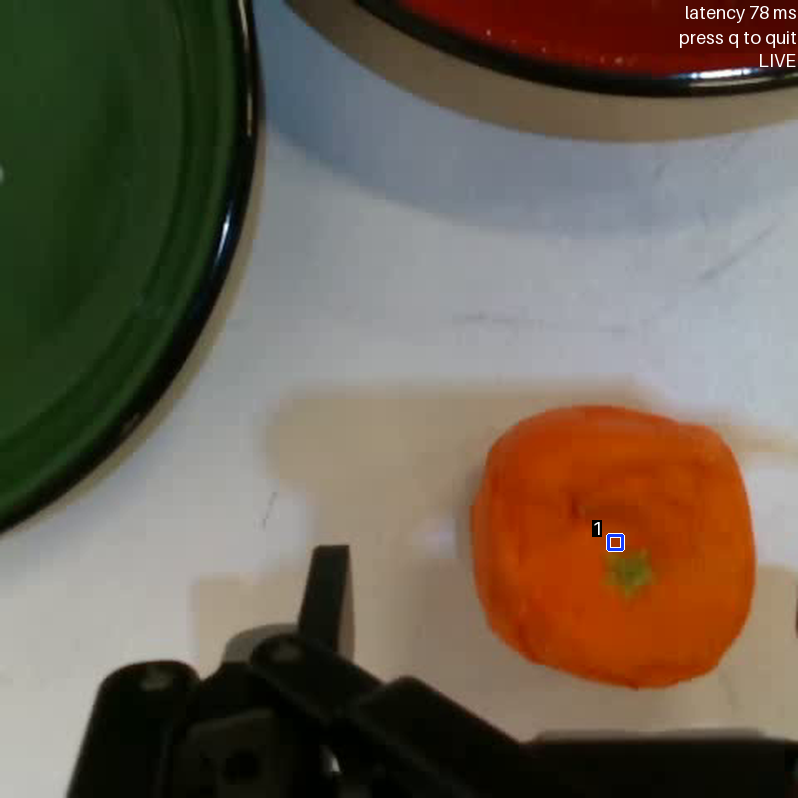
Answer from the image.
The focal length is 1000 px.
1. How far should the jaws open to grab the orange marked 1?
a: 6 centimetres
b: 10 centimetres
a
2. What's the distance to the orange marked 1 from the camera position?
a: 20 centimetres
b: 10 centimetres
a
